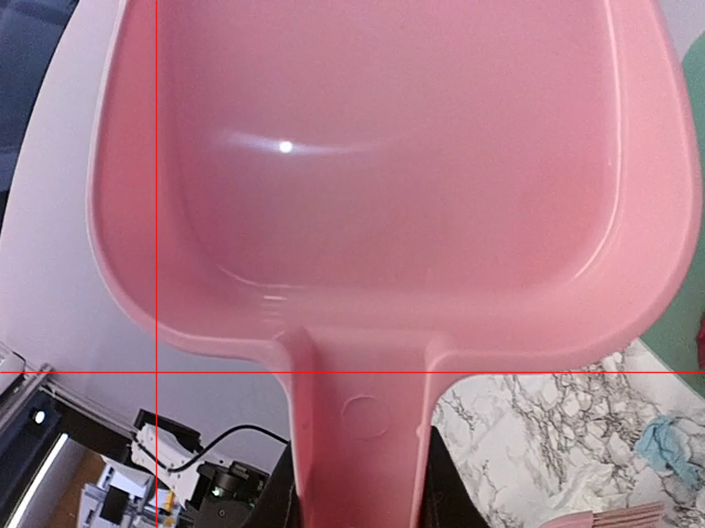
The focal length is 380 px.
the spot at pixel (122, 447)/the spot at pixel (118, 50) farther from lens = the spot at pixel (122, 447)
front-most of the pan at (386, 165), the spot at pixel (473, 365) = the spot at pixel (473, 365)
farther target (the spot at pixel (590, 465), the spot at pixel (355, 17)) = the spot at pixel (590, 465)
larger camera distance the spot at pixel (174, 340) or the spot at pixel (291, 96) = the spot at pixel (291, 96)
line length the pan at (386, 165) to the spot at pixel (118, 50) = 8 centimeters
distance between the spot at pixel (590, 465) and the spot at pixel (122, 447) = 98 centimeters
